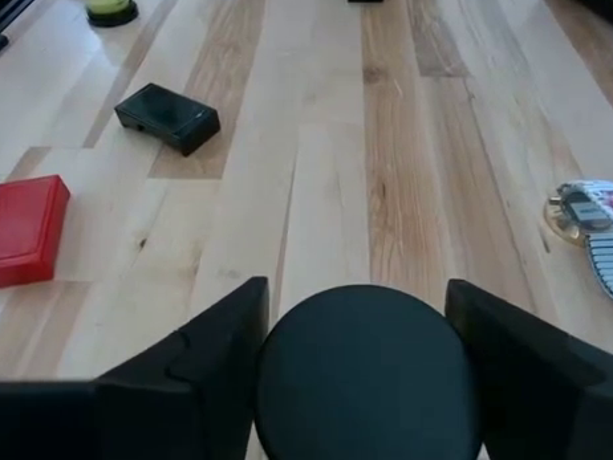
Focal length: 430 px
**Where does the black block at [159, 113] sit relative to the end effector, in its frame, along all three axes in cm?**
left: 11.4 centimeters, up: 2.7 centimeters, forward: 18.9 centimeters

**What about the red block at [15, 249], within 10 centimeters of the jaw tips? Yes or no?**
no

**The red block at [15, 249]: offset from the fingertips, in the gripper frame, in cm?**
left: 15.9 centimeters, down: 2.8 centimeters, forward: 9.5 centimeters

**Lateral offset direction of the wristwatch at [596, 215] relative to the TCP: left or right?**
right

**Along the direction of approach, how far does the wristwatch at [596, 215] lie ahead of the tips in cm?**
about 11.1 centimeters

